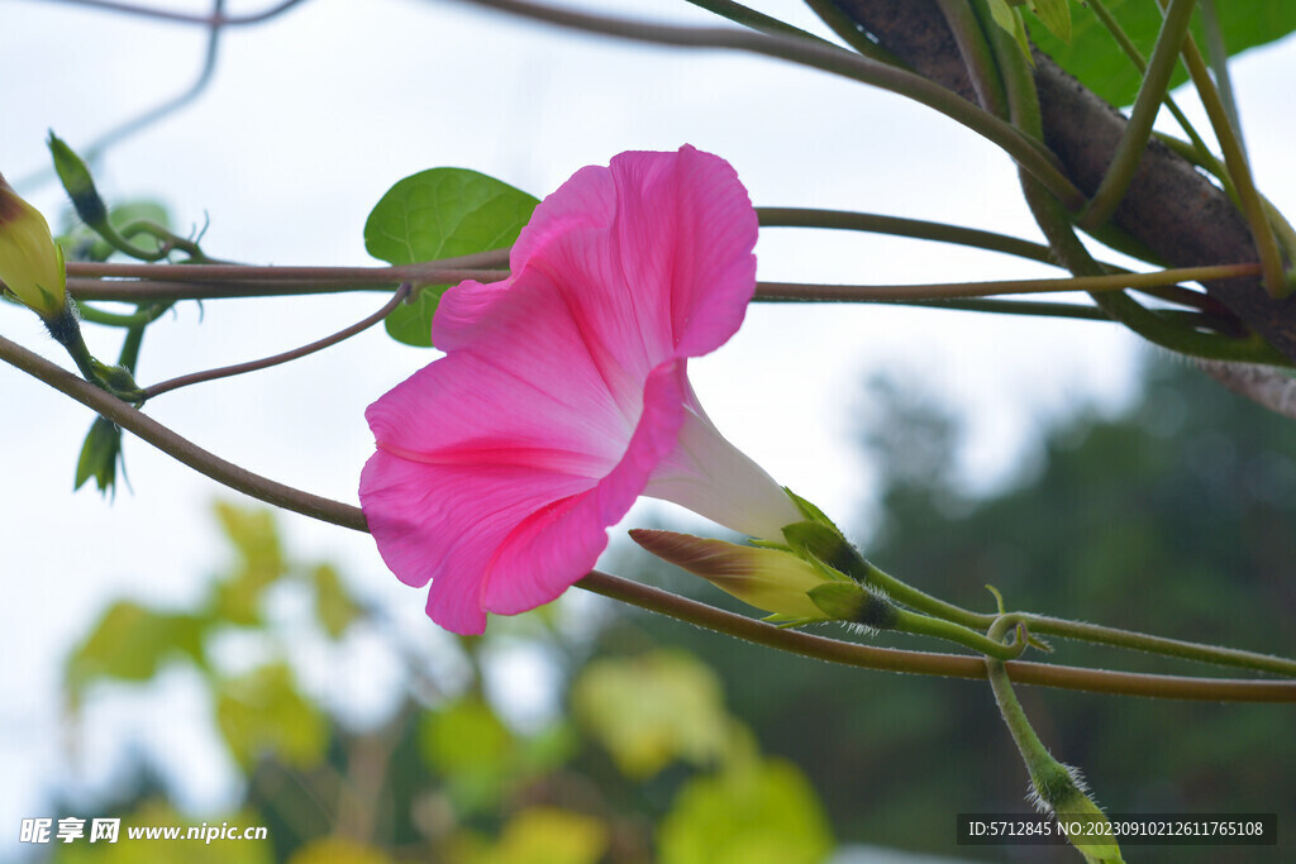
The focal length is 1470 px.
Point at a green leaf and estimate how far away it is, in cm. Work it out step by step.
Pixel: (441, 232)
Edges: (386, 327), (490, 177)
Apparent size = sqrt((490 - 386)**2 + (327 - 177)**2) = 183 px
Physical size ~ 2.7 cm
Depth = focal length * physical size / apparent size = 1470 * 2.7 / 183 = 21.7 cm
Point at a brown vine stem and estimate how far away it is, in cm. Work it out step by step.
Pixel: (439, 271)
Edges: (67, 280), (1256, 271)
Apparent size = sqrt((1256 - 67)**2 + (280 - 271)**2) = 1189 px
Physical size ~ 14.6 cm
Depth = focal length * physical size / apparent size = 1470 * 14.6 / 1189 = 18.1 cm
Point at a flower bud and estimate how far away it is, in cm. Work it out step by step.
Pixel: (744, 571)
Edges: (630, 531), (829, 616)
Apparent size = sqrt((829 - 630)**2 + (616 - 531)**2) = 216 px
Physical size ~ 2.5 cm
Depth = focal length * physical size / apparent size = 1470 * 2.5 / 216 = 17.0 cm
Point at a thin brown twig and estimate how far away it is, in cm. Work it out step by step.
Pixel: (284, 356)
Edges: (144, 396), (409, 295)
Apparent size = sqrt((409 - 144)**2 + (396 - 295)**2) = 284 px
Physical size ~ 3.6 cm
Depth = focal length * physical size / apparent size = 1470 * 3.6 / 284 = 18.6 cm
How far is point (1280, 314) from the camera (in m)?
0.179
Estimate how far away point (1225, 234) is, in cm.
18.1
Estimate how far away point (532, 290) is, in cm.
16.5
